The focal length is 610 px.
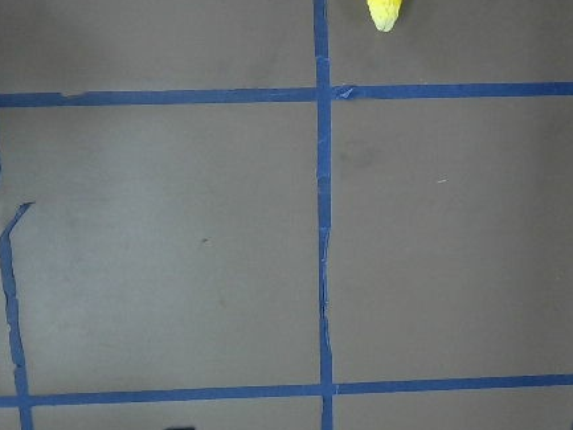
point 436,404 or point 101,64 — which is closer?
point 101,64

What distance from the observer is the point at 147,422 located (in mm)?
513

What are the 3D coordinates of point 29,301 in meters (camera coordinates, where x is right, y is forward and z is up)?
(-0.199, 0.494, -0.067)

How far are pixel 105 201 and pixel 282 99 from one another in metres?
0.155

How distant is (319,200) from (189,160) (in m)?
0.102

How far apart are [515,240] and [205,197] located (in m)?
0.244

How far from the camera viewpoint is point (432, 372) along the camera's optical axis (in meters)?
0.499

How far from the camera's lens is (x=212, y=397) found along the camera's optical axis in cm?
50.8

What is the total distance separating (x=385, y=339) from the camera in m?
0.493

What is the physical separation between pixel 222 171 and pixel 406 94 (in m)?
0.149

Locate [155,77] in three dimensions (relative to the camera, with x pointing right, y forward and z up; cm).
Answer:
(-9.5, 45.6, 10.0)

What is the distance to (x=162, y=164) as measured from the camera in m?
0.470

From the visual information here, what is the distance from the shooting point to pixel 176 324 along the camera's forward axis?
495mm

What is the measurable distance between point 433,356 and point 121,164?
289 millimetres

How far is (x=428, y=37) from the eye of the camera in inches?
17.50

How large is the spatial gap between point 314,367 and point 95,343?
0.574 feet

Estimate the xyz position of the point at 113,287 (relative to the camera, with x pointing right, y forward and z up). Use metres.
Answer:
(-0.134, 0.490, -0.057)

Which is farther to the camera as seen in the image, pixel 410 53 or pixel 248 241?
pixel 248 241

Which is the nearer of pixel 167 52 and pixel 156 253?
pixel 167 52

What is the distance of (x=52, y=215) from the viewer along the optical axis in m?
0.480

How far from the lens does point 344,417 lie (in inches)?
20.02
